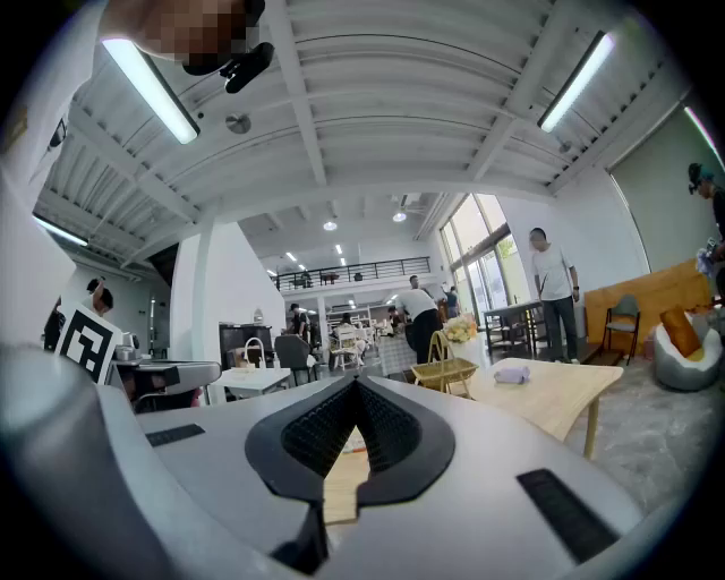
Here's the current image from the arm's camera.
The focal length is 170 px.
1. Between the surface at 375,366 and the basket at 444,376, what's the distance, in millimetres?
About 2997 millimetres
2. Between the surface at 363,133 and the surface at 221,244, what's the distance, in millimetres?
About 2135 millimetres
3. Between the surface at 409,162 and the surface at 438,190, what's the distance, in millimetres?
About 509 millimetres
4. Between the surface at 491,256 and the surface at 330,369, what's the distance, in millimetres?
About 4881 millimetres
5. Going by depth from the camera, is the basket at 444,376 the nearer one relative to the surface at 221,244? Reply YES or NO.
YES
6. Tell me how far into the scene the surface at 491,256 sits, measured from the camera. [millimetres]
About 3923 millimetres
